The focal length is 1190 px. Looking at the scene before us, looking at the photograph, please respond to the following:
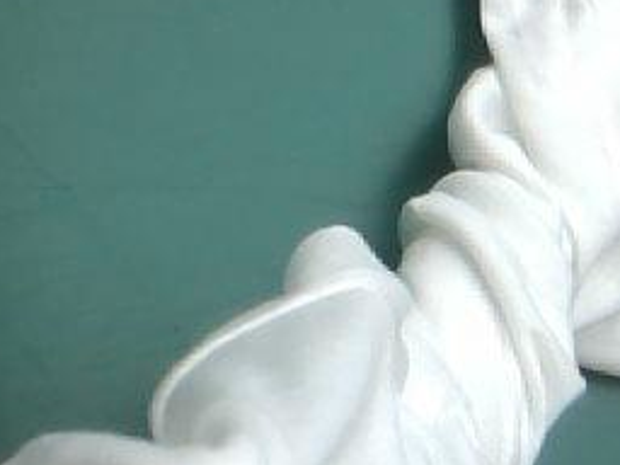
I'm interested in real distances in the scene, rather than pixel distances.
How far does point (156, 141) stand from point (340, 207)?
0.06m

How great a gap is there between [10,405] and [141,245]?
0.210ft

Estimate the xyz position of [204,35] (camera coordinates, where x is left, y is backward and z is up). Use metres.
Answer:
(0.035, -0.397, 0.065)

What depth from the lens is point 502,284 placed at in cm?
32.2

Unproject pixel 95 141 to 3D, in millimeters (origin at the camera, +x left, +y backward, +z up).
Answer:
(68, -377, 29)

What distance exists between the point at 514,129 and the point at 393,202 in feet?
0.15

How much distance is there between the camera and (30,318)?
0.36 meters

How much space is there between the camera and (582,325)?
35.9 cm

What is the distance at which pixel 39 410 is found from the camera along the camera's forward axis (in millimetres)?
349

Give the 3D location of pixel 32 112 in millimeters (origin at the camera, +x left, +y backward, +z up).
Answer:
(87, -375, 38)

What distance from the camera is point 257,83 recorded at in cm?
39.6

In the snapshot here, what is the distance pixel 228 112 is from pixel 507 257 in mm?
112

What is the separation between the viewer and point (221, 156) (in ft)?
1.27

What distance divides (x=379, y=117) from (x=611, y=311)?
0.327 ft

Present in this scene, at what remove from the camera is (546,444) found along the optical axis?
15.19 inches

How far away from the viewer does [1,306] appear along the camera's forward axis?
0.35m

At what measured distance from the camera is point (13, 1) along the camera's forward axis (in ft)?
1.26

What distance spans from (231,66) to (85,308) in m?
0.10
